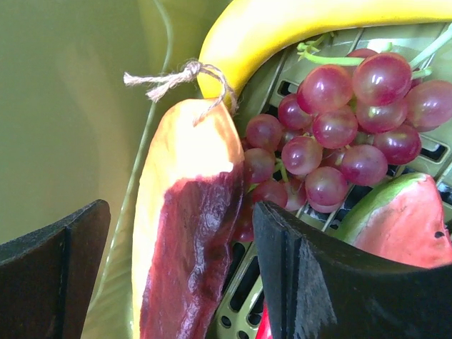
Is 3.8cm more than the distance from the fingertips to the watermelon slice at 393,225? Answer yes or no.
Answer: No.
